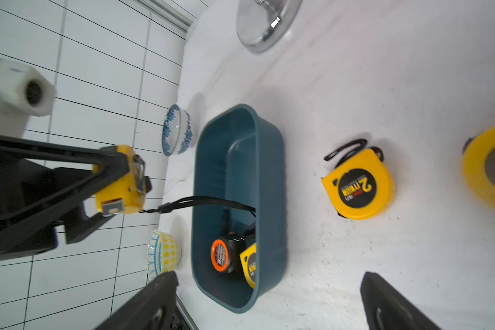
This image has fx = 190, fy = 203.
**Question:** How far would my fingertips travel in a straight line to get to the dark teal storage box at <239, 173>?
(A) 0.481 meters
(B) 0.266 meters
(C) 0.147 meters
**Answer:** B

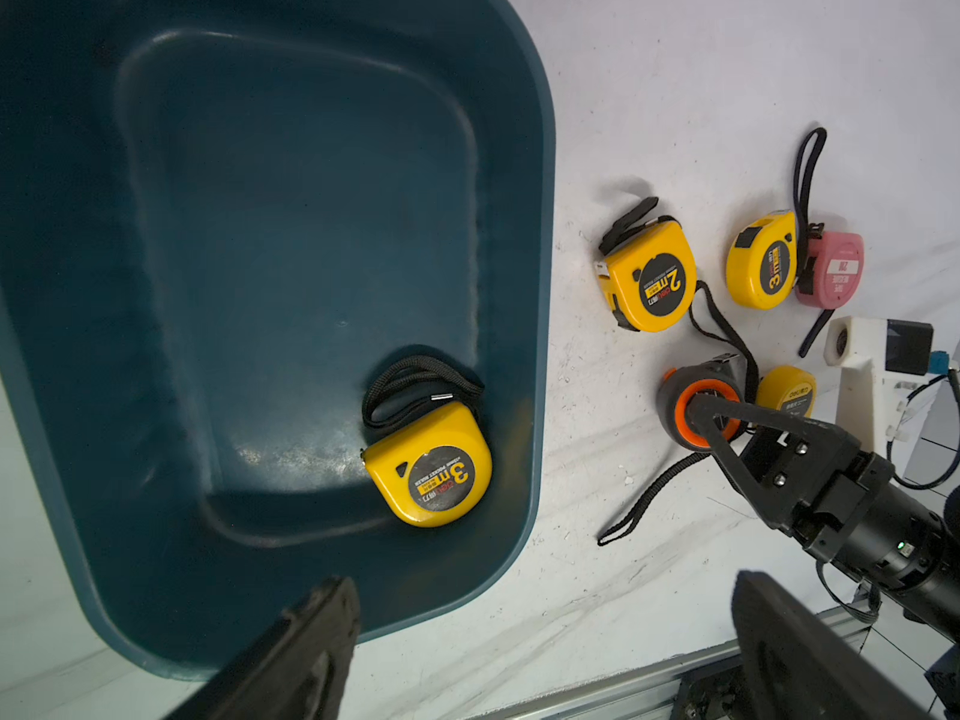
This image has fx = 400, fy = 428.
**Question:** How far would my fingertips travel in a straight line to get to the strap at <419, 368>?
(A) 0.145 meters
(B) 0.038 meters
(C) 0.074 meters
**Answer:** A

